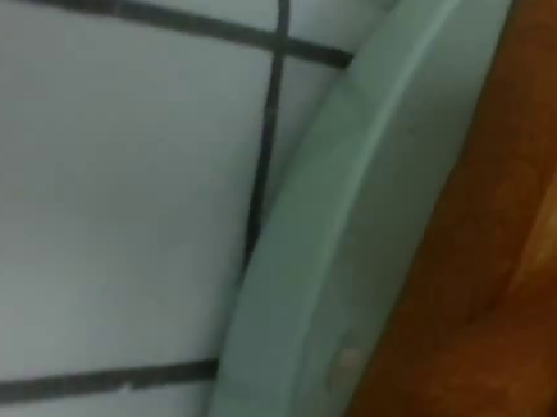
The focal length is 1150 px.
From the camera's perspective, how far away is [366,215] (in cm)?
15.0

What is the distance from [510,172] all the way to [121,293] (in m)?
0.06

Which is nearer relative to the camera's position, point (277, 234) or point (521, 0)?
point (277, 234)

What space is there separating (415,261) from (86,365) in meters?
0.05

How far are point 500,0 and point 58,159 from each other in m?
0.07

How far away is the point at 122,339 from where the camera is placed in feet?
0.43

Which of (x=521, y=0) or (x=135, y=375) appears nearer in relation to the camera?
(x=135, y=375)

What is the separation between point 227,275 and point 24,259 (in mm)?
28

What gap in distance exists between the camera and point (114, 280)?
0.430 feet

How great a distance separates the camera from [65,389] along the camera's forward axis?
127 millimetres

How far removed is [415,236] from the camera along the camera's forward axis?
15.6cm

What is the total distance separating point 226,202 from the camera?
14.2 centimetres

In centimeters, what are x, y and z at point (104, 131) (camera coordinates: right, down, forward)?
(-1.9, -0.9, 12.9)

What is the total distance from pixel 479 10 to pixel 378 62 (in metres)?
0.03

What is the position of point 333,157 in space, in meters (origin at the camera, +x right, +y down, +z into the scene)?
(0.007, -0.006, 0.136)

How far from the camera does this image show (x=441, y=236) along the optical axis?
0.510 ft

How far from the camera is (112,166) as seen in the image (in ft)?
0.43

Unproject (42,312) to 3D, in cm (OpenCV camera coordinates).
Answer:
(-2.5, 1.1, 12.4)

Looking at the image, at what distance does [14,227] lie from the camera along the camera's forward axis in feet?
0.40

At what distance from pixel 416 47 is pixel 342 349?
0.129 feet
